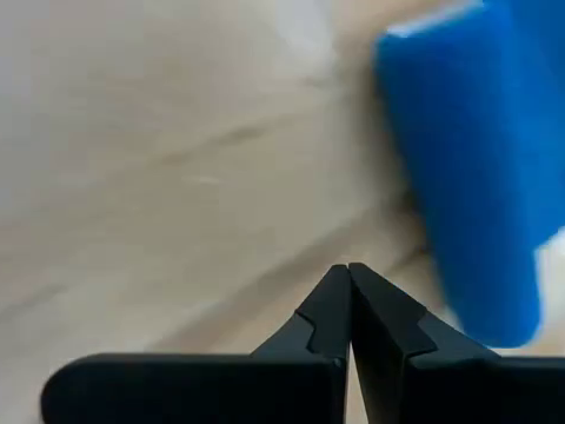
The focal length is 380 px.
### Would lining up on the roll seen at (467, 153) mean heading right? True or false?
true

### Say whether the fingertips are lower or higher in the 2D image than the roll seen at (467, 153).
lower

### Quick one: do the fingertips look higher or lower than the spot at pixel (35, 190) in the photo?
lower

